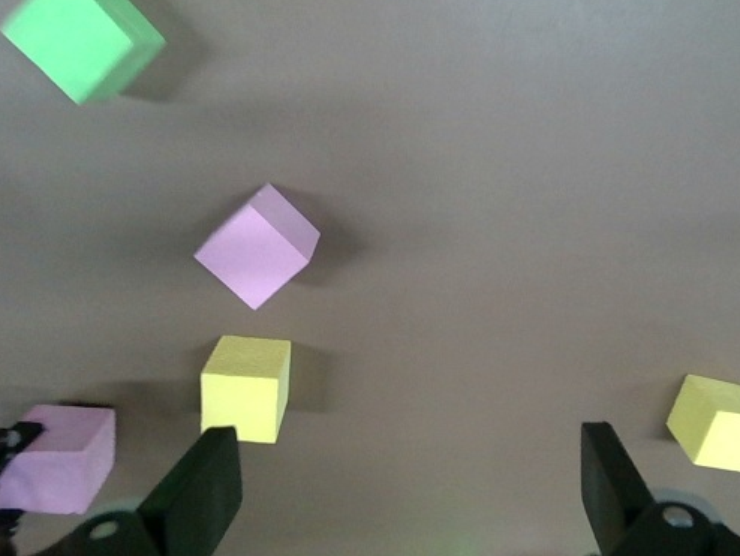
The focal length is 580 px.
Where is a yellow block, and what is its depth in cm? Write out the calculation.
Location: (724, 429)
Opposite edges: (703, 465), (738, 386)
Span in the image = √((738 - 703)² + (465 - 386)²) = 86 px
Physical span ≈ 8.3 cm
Distance from the camera = focal length · physical span / span in the image = 580 · 8.3 / 86 = 56.0 cm
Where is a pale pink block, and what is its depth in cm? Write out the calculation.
Location: (264, 243)
Opposite edges: (225, 284), (298, 211)
Span in the image = √((298 - 225)² + (284 - 211)²) = 103 px
Physical span ≈ 8.1 cm
Distance from the camera = focal length · physical span / span in the image = 580 · 8.1 / 103 = 45.6 cm
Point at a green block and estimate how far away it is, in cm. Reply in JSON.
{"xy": [75, 26], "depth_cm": 36.9}
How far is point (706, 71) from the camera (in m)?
0.469
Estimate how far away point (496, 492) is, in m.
0.587
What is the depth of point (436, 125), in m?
0.467
